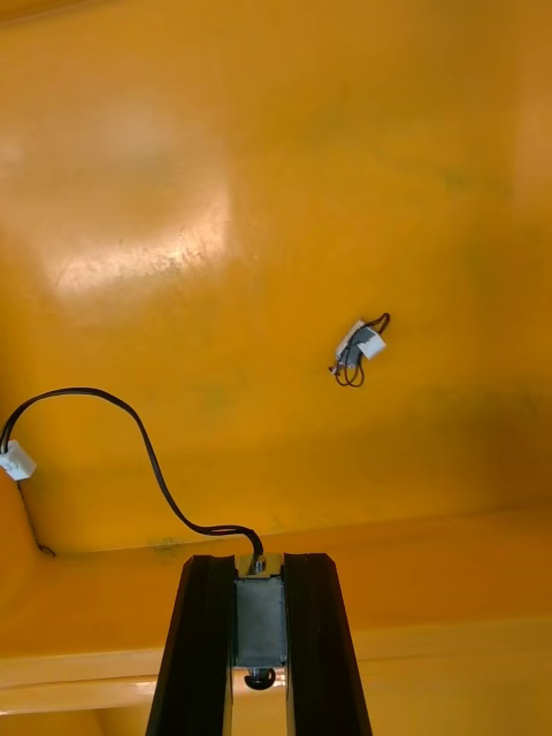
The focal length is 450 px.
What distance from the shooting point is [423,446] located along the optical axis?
0.231 metres

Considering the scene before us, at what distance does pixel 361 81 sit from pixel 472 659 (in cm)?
24.7

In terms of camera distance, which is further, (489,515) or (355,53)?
(489,515)

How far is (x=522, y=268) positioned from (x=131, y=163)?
0.187 m

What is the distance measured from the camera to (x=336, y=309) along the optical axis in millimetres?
218

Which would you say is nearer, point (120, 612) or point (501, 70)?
point (501, 70)

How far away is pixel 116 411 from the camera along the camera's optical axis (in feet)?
0.784

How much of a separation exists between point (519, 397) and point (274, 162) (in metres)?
0.163

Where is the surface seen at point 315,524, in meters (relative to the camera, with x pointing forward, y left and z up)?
(0.247, -0.028, -0.092)

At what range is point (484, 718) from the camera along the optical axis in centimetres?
26.7

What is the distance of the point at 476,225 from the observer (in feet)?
0.670

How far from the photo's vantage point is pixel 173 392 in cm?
23.4

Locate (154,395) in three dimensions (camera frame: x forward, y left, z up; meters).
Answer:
(0.235, 0.057, -0.020)

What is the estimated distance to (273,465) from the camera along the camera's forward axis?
240 mm

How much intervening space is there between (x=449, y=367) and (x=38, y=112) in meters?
0.228

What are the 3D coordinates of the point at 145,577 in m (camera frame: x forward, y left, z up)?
(0.239, 0.064, -0.118)

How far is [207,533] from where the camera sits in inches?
9.94

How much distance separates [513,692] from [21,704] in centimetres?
26.6

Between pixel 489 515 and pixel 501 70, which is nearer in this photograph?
pixel 501 70

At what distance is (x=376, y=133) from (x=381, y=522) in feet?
0.636

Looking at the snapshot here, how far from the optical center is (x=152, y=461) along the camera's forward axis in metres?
0.245
